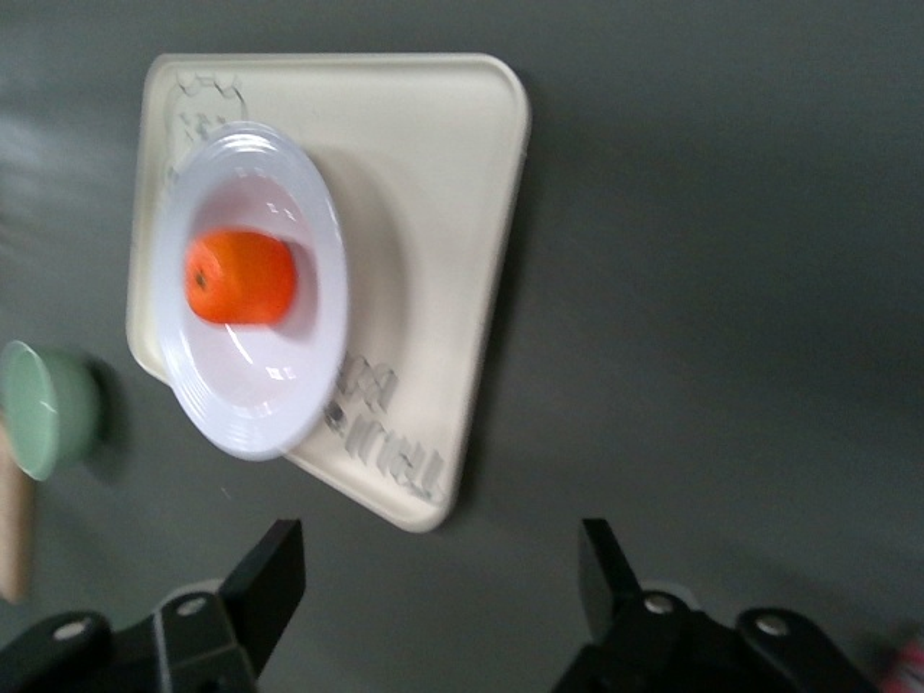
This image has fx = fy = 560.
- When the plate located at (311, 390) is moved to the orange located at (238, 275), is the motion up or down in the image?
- Up.
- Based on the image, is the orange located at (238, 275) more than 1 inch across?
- Yes.
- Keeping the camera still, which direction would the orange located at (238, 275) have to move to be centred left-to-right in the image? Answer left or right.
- Right.
